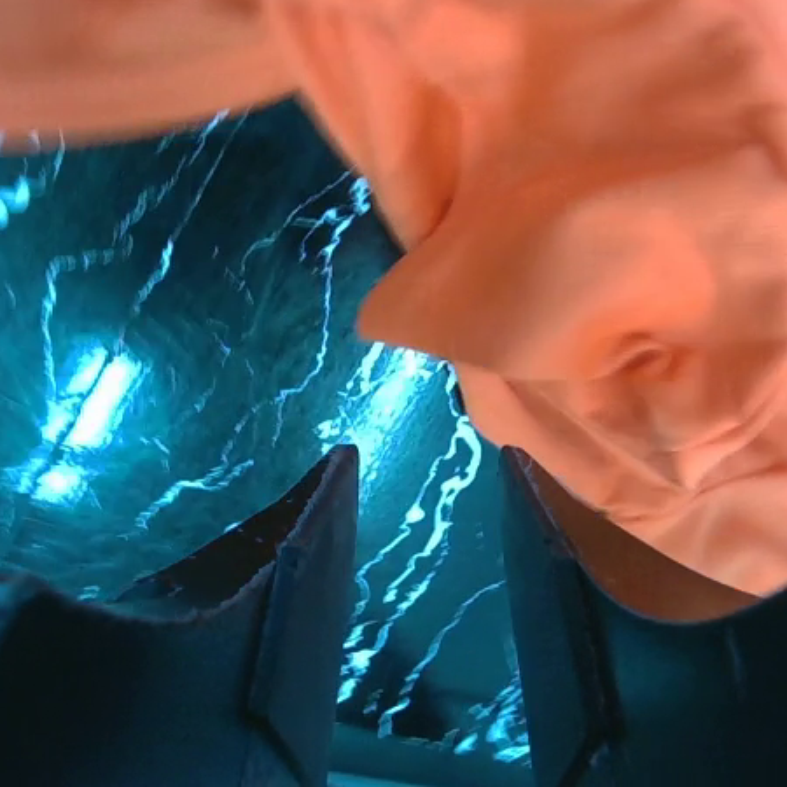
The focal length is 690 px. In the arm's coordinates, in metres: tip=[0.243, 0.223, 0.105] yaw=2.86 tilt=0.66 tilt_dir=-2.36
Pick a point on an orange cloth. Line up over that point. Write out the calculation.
Orange cloth: pixel (591, 132)
Where the gripper would land: (328, 350)
Offset right in the picture ≈ 0.079 m
Offset up in the picture ≈ 0.071 m
Picture right, in the arm's axes = (cos(yaw), sin(yaw)) = (cos(2.86), sin(2.86)) = (-0.961, 0.278)
Picture up, in the arm's axes = (-sin(yaw), cos(yaw)) = (-0.278, -0.961)
Move = offset right × picture right + offset up × picture up = 0.079 × (-0.961, 0.278) + 0.071 × (-0.278, -0.961) = (-0.096, -0.046) m
New position = tip + move = (0.243, 0.223) + (-0.096, -0.046) = (0.147, 0.177) m
Length of the move = √((-0.096)² + (-0.046)²) = 0.106 m
Lined up to begin with (within 0.02 m)? 0.106 ≥ 0.02, so no
